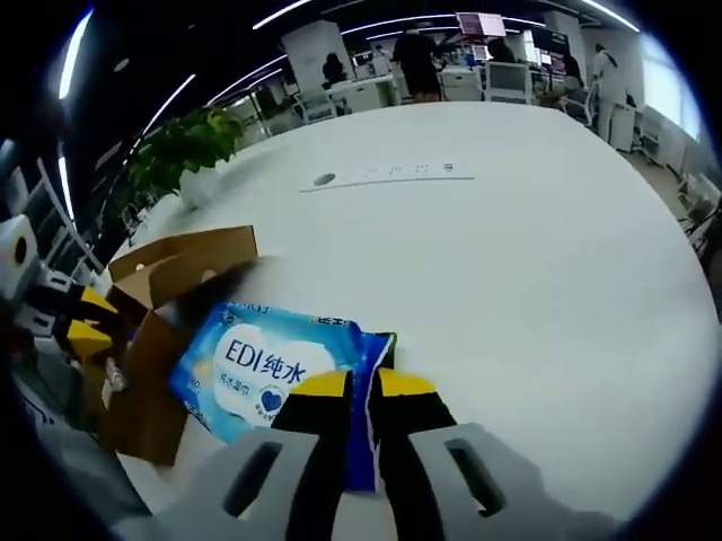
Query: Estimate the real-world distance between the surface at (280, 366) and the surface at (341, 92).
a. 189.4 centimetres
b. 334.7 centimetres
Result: b
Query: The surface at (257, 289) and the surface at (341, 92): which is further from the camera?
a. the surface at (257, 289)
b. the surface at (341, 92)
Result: b
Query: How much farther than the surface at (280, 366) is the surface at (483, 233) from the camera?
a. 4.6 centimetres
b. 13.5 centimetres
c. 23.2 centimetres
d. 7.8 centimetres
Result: d
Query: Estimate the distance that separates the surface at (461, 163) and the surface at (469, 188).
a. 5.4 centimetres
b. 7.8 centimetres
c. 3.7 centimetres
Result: b
